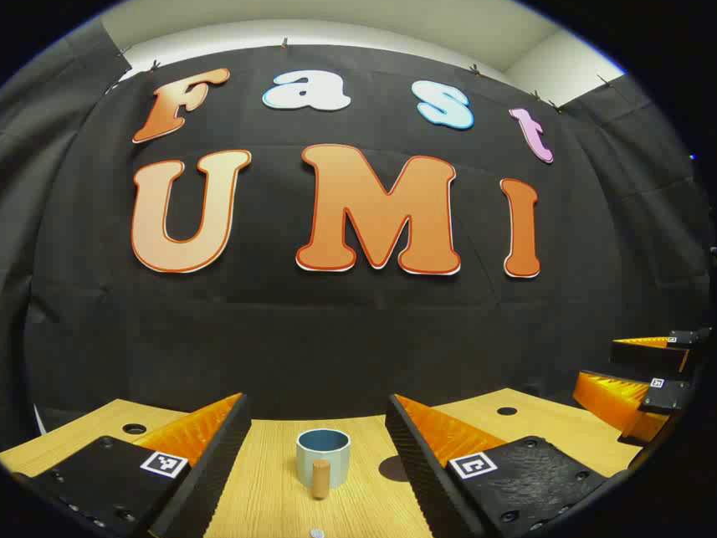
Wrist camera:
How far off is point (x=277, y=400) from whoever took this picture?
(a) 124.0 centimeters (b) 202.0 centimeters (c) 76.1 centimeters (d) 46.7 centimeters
d
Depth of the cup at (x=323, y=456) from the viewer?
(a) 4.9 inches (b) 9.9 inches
b
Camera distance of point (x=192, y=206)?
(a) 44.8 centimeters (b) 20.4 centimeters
a
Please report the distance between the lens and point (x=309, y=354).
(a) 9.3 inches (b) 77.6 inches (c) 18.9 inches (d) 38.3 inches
c
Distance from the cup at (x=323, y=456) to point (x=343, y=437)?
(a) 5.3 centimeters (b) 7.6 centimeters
a
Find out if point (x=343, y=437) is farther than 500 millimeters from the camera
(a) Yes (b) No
b
